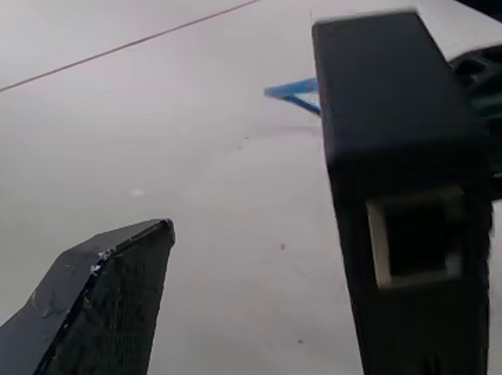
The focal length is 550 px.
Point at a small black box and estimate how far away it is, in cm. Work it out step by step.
Pixel: (405, 138)
Endpoints: (338, 227), (491, 206)
Size in the image = √((491 − 338)² + (227 − 206)²) = 154 px
Real size ≈ 2.6 cm
Distance from the camera = focal length × real size / size in the image = 550 × 2.6 / 154 = 9.3 cm
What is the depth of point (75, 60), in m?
0.324
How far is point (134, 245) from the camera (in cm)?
8.4
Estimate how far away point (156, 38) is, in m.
0.372
